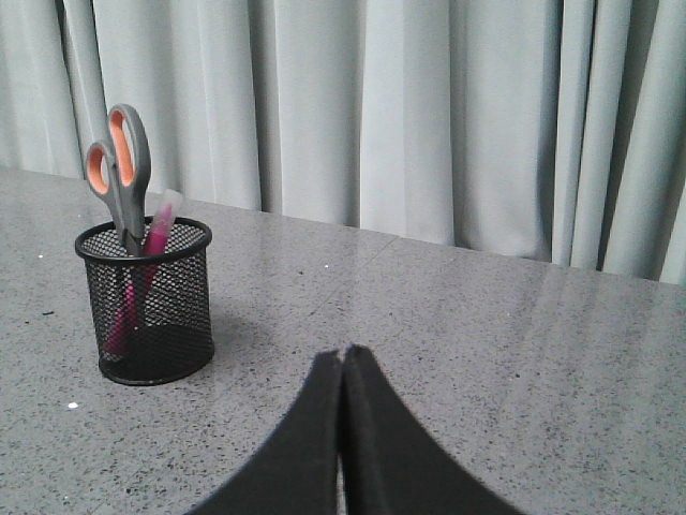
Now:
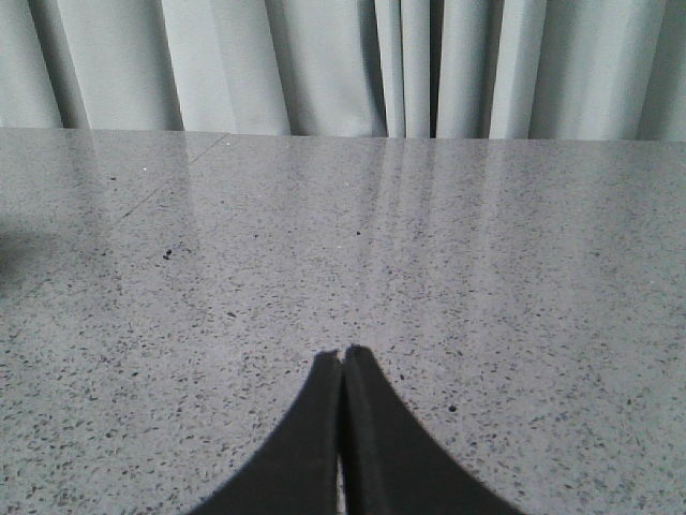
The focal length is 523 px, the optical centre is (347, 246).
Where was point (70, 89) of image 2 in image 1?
[273, 180]
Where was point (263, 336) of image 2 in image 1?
hidden
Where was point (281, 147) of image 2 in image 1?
[445, 259]
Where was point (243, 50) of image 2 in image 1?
[424, 168]
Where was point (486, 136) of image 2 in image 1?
[657, 279]
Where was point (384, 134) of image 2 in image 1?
[548, 258]
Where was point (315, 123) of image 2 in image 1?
[480, 239]
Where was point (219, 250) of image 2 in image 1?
[387, 368]
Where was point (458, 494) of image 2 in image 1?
on the gripper
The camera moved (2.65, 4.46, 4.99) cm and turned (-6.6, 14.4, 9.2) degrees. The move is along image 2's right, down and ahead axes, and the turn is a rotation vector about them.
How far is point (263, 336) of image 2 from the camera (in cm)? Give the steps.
Same point in image 1: hidden, so can't triangulate
Depth by eye ~ 26.3 cm
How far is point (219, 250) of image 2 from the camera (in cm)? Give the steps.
Same point in image 1: (387, 368)
Lens distortion: small
Without the rotation = (387, 368) rotated by (6.6, -14.4, -9.2) degrees = (270, 309)
Shift in y = 309 - 250 = 59 px
Pixels from centre = 309 - 246 = 63 px
Depth = (focal length * move down - pixels from centre * move ahead) / shift = (523 * 4.46 - 63 * 4.99) / 59 = (2332.58 - 314.37) / 59 = 2018.21 / 59 = 34.2 cm
